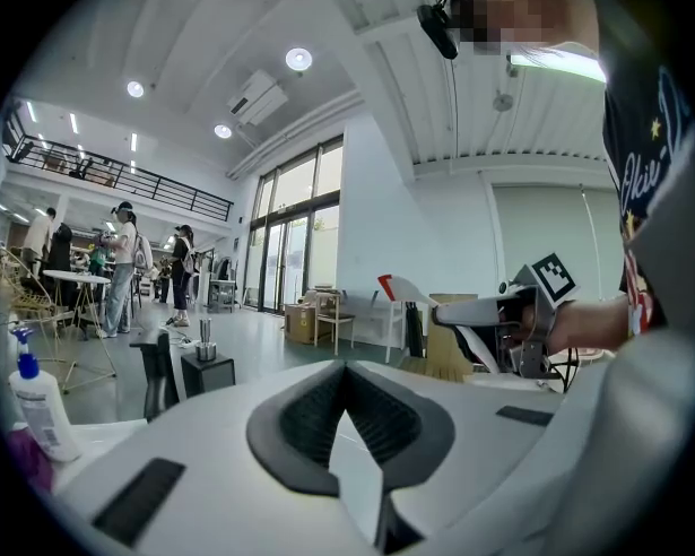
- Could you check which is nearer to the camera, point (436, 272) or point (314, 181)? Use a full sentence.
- When point (436, 272) and point (314, 181) are compared by distance to the camera, the closer is point (436, 272).
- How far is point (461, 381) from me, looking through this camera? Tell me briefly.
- The photo places point (461, 381) at a depth of 4.8 feet.
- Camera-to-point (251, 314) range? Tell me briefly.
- The range from the camera to point (251, 314) is 12.0 feet.
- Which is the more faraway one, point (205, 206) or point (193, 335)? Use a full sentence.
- Of point (205, 206) and point (193, 335), the camera is farther from point (205, 206).
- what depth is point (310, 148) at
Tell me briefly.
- Point (310, 148) lies at roughly 12.6 feet from the camera.
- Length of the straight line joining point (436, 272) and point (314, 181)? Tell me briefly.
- As the crow flies, point (436, 272) to point (314, 181) is 10.8 feet.
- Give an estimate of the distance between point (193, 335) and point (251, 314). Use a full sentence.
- Taking depth into account, point (193, 335) and point (251, 314) are 6.4 feet apart.
